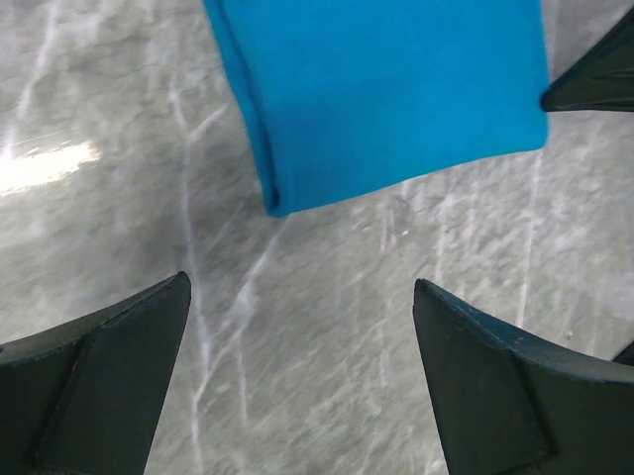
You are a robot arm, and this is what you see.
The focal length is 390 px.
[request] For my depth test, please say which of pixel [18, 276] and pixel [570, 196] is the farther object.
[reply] pixel [570, 196]
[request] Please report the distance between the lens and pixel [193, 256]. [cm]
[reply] 21.2
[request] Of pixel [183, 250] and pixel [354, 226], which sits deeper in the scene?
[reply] pixel [354, 226]
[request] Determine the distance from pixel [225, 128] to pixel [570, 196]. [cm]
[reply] 32.2
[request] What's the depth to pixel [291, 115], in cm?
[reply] 20.9
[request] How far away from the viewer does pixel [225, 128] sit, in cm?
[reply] 21.0
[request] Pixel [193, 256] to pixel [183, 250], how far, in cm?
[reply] 0.6
